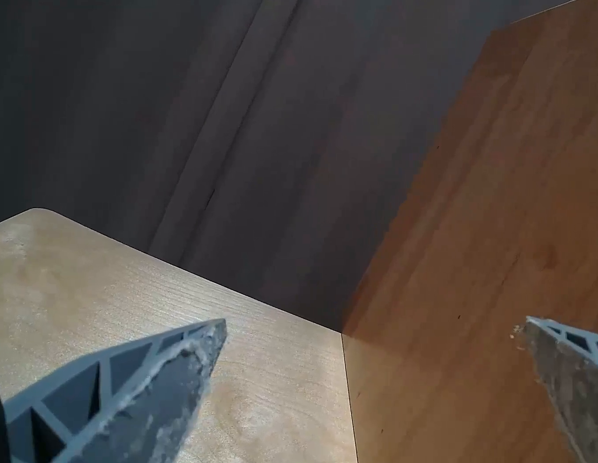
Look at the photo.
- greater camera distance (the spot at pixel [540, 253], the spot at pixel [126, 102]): the spot at pixel [126, 102]
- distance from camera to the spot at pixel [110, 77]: 0.98 meters
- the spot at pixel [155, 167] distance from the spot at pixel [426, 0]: 0.75 meters
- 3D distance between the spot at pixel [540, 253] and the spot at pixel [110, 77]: 1.01 meters
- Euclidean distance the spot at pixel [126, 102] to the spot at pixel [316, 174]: 0.46 meters
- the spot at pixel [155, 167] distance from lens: 1.03 meters
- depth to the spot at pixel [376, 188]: 1.04 meters
